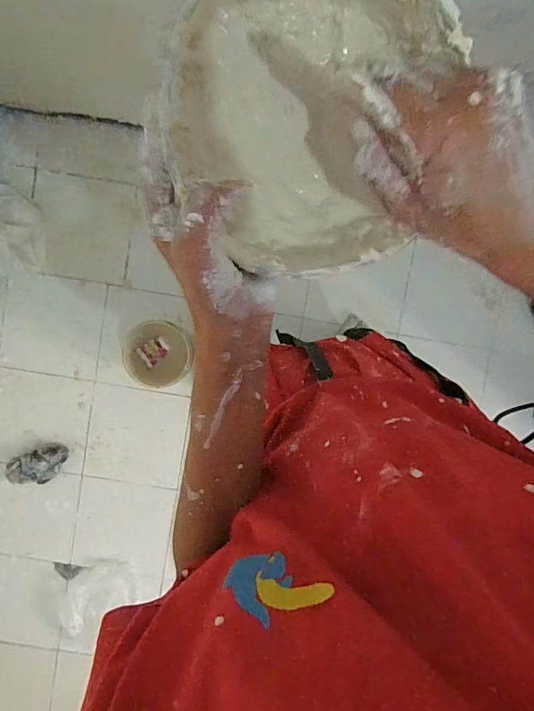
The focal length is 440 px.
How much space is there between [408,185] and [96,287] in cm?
122.7

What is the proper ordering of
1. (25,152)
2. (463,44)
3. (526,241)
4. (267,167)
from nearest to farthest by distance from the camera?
(526,241) → (463,44) → (267,167) → (25,152)

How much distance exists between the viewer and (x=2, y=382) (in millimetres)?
1347

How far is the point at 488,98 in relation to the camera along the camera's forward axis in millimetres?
214

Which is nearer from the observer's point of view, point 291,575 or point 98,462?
point 291,575

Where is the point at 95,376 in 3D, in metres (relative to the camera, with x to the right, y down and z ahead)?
(-0.545, 0.069, 1.364)

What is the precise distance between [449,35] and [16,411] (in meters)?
1.463

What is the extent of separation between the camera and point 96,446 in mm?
1386

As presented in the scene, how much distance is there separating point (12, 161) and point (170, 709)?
150.4 cm

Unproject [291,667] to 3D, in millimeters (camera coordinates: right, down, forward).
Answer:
(9, 128, 181)

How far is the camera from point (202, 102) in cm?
28.9

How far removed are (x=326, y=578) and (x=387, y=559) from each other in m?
0.031

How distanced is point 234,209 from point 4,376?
132.2 cm

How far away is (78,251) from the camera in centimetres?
138.5

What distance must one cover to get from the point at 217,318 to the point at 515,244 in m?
0.168

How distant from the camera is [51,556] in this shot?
139.9 cm

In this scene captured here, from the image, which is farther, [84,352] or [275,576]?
[84,352]

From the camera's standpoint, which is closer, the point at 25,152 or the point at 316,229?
the point at 316,229

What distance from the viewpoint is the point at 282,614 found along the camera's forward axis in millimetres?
203

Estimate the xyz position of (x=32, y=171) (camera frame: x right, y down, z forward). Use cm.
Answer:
(-71.1, -55.6, 130.6)

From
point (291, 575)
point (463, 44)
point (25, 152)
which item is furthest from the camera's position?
point (25, 152)

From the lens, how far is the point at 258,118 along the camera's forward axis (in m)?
0.315

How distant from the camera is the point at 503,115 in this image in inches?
8.69
